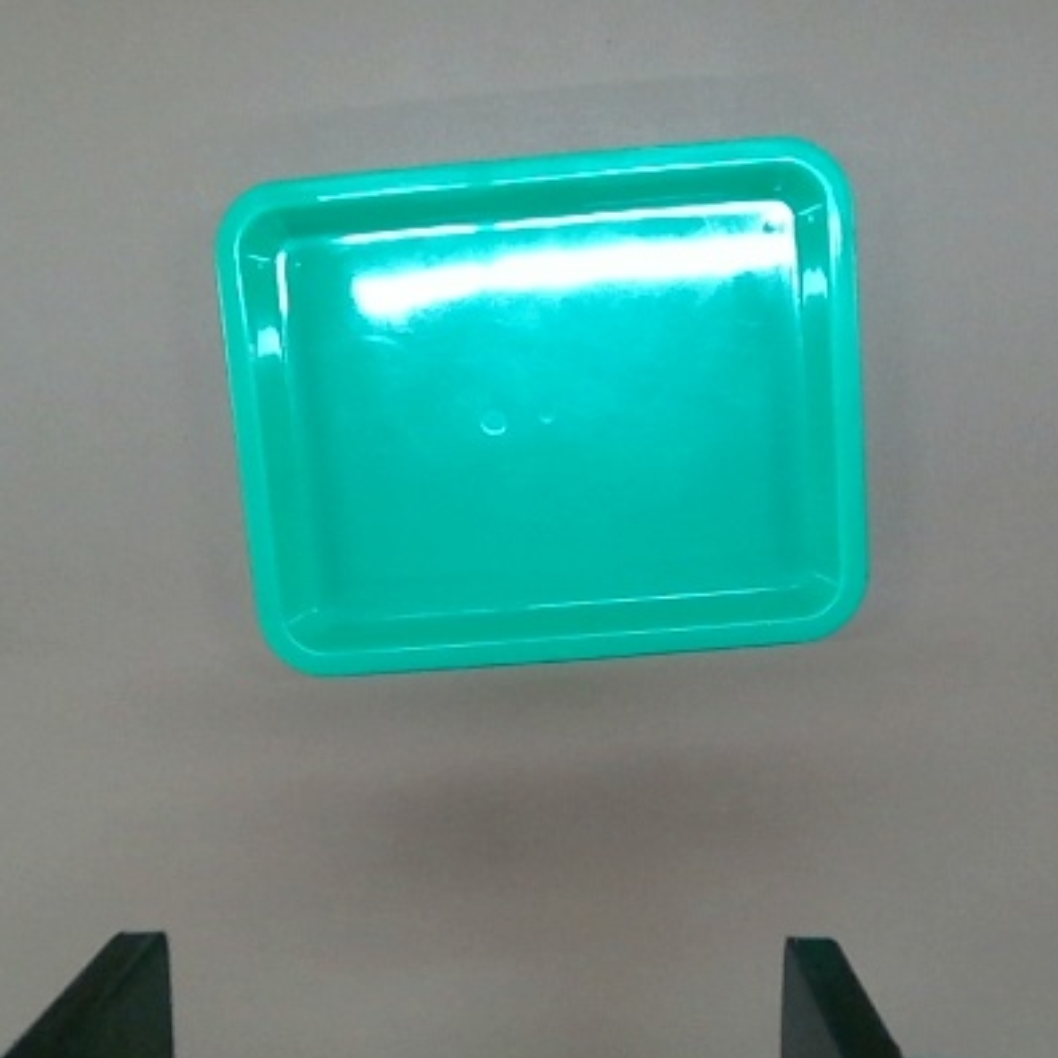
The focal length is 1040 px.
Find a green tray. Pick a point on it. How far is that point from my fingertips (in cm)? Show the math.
Where the fingertips would meet: at (480, 961), depth ≈ 16.4 cm
Green tray: at (546, 393), depth ≈ 57.2 cm
Ahead = object depth - fingertip depth = 57.2 - 16.4 = 40.8 cm
Right of the fingertips ≈ 1.1 cm
Down from the fingertips ≈ -15.8 cm
Straight-line distance = √(ahead² + right² + down²) = √(40.8² + 1.1² + (-15.8)²) = 43.8 cm
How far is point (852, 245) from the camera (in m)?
0.530
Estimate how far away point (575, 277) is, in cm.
56.3
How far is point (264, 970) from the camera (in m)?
0.623
